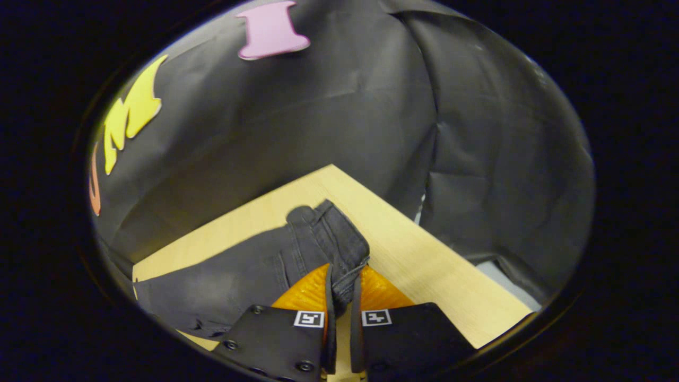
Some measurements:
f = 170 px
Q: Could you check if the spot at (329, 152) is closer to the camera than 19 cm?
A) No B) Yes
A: A
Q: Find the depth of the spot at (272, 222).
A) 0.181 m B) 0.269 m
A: B
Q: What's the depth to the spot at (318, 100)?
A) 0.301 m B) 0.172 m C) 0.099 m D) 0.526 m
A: A
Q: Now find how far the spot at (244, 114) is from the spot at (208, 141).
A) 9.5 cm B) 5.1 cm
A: A
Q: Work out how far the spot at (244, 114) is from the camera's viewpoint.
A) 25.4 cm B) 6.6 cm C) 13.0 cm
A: A
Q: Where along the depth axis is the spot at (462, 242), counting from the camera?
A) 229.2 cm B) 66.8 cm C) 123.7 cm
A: B
